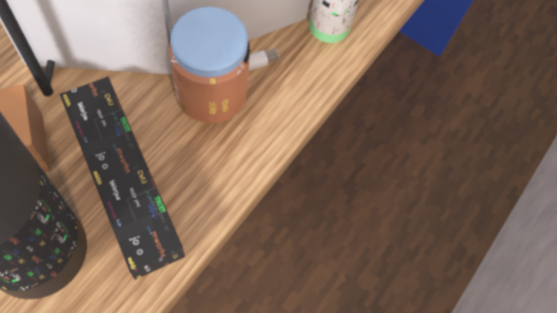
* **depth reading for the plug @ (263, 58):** 629 millimeters
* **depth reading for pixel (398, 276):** 1265 millimeters
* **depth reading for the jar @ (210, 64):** 516 millimeters
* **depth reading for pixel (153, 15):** 532 millimeters
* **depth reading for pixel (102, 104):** 567 millimeters
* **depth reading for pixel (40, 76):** 569 millimeters
